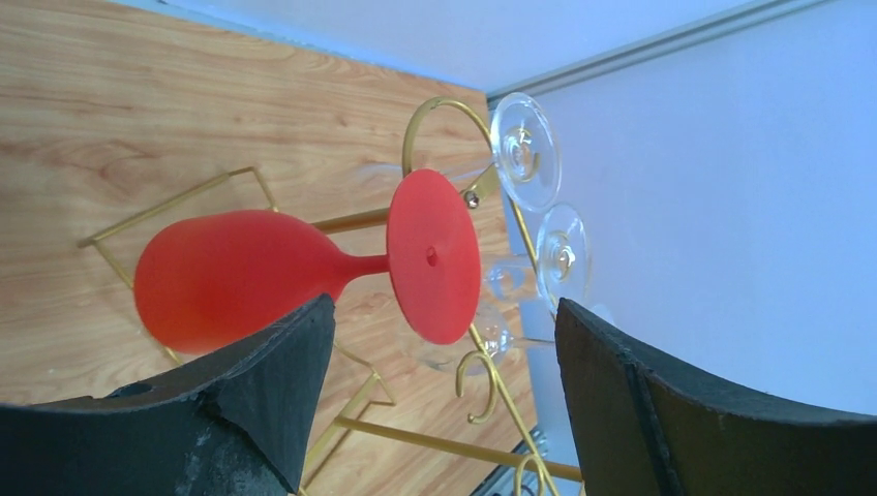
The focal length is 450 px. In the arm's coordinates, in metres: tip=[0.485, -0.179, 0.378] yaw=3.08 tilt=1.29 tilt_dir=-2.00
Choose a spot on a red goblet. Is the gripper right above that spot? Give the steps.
Red goblet: at (236, 266)
Spot straight below the gripper: (103, 330)
Gap right in the image ≈ -0.016 m (as if seen from straight overhead; perspective puts the point's pixel right of the landing spot)
Gap up in the image ≈ 0.023 m
Image right, in the arm's axes = (cos(yaw), sin(yaw)) = (cos(3.08), sin(3.08)) = (-0.998, 0.062)
Image up, in the arm's axes = (-sin(yaw), cos(yaw)) = (-0.062, -0.998)
Move = gap right * image right + gap up * image up = -0.016 * (-0.998, 0.062) + 0.023 * (-0.062, -0.998) = (0.015, -0.024) m
Goal = tip + move = (0.485, -0.179) + (0.015, -0.024) = (0.500, -0.203) m
Distance to move = sqrt(0.015^2 + (-0.024)^2) = 0.028 m
Lined up (within 0.02 m)? 0.028 >= 0.02, so no
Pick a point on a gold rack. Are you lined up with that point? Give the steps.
Gold rack: at (349, 423)
Spot straight below the gripper: (103, 330)
Gap right in the image ≈ 0.219 m
Gap up in the image ≈ -0.090 m
Image right, in the arm's axes = (cos(yaw), sin(yaw)) = (cos(3.08), sin(3.08)) = (-0.998, 0.062)
Image up, in the arm's axes = (-sin(yaw), cos(yaw)) = (-0.062, -0.998)
Move = gap right * image right + gap up * image up = 0.219 * (-0.998, 0.062) + (-0.090) * (-0.062, -0.998) = (-0.213, 0.103) m
Goal = tip + move = (0.485, -0.179) + (-0.213, 0.103) = (0.272, -0.076) m
Distance to move = sqrt((-0.213)^2 + 0.103^2) = 0.237 m
Lined up (within 0.02 m)? 0.237 >= 0.02, so no
